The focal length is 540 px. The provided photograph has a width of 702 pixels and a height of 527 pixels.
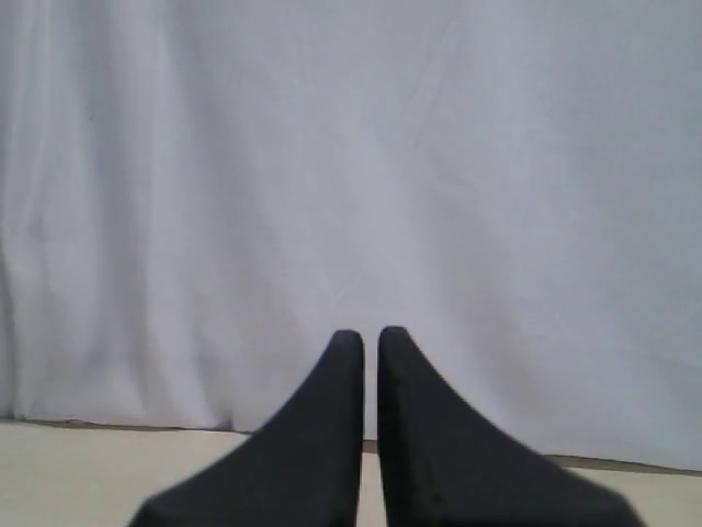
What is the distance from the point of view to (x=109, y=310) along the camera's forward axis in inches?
30.35

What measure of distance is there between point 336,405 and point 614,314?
2.231ft

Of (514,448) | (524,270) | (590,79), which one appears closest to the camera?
(514,448)

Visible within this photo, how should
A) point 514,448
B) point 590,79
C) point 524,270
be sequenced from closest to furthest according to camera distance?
point 514,448, point 590,79, point 524,270

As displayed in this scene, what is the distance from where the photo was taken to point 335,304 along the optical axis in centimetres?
72.5

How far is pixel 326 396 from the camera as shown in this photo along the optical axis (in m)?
0.085

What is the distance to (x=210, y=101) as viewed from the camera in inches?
27.07

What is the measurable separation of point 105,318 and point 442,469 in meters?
0.801

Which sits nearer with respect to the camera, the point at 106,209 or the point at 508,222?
the point at 508,222

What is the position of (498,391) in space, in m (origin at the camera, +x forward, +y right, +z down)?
(0.717, 0.196, 0.197)

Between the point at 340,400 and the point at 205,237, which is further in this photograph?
the point at 205,237

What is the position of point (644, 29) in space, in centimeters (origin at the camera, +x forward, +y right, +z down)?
(60.2, 32.5, -23.5)

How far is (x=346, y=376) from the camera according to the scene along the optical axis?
9.3cm

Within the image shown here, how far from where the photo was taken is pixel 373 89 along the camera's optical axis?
25.94 inches

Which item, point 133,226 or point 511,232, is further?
point 133,226

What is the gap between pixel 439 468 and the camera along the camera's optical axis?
0.208 feet

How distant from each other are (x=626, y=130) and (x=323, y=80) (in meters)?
0.360

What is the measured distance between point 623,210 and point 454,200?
196 millimetres

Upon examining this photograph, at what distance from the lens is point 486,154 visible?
0.656 meters

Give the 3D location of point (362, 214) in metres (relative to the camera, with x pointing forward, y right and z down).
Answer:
(0.694, 0.016, -0.035)

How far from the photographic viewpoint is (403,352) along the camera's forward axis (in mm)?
102

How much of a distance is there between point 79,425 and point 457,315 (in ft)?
1.923

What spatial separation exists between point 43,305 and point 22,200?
15.3 cm
